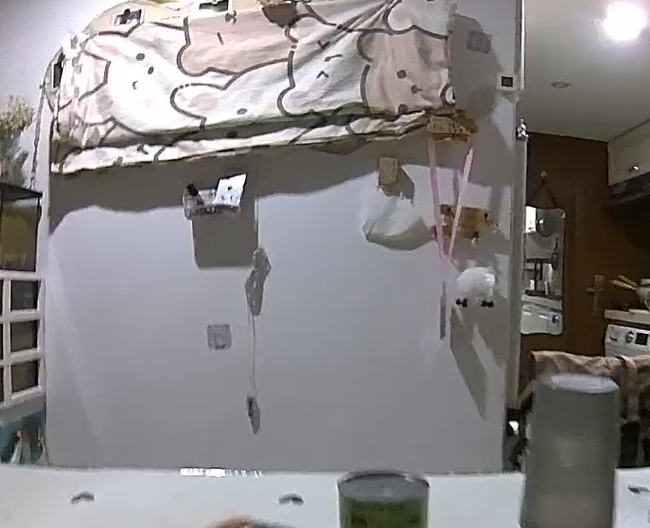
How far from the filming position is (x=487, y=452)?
4.217 feet

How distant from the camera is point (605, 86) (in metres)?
2.470

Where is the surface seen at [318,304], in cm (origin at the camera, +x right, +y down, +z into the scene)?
(-1.5, 8.9, 133.3)

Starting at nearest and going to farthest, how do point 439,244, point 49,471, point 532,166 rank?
point 49,471
point 439,244
point 532,166

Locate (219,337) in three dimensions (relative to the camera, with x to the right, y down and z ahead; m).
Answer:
(-0.240, 0.158, 1.346)

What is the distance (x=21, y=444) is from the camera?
1.226 metres

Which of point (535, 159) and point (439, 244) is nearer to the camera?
point (439, 244)

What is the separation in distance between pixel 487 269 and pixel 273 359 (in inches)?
20.16

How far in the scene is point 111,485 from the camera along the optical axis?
677mm

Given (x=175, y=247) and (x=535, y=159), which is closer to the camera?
(x=175, y=247)

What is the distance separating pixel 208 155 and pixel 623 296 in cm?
273.8

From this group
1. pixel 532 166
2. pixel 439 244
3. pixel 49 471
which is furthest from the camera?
pixel 532 166

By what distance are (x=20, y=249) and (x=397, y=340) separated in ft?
2.986

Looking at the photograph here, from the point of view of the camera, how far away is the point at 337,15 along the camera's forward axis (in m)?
1.344

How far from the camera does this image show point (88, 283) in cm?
137.2

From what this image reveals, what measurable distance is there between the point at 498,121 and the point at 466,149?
10.6cm

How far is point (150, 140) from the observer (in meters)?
1.335

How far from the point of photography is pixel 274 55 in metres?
1.340

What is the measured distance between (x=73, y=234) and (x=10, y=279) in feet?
0.694

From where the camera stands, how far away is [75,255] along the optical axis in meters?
1.377

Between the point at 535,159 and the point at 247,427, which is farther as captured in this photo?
the point at 535,159

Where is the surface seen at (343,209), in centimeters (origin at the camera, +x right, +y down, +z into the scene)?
(3.8, -12.0, 133.7)

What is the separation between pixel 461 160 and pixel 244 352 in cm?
64.1
